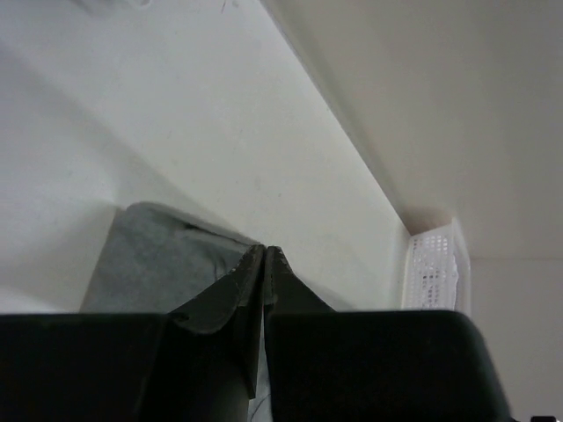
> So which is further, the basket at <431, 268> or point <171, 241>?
the basket at <431, 268>
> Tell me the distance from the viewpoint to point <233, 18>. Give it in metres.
0.376 m
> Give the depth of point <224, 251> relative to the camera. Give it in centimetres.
32.9 cm
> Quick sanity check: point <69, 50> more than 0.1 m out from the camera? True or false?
true
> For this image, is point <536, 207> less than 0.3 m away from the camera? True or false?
false
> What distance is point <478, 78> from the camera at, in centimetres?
46.7 cm
